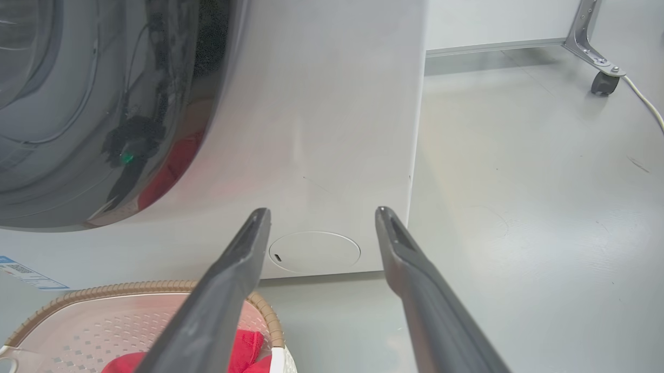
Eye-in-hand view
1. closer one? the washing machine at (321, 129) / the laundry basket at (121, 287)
The washing machine
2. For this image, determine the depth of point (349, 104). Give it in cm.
Roughly 19.8cm
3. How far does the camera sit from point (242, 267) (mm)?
Roughly 79mm
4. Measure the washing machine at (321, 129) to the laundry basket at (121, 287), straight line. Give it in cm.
Roughly 28.0cm
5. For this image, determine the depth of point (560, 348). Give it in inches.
Roughly 10.9in
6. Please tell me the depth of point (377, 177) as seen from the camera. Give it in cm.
Roughly 25.0cm
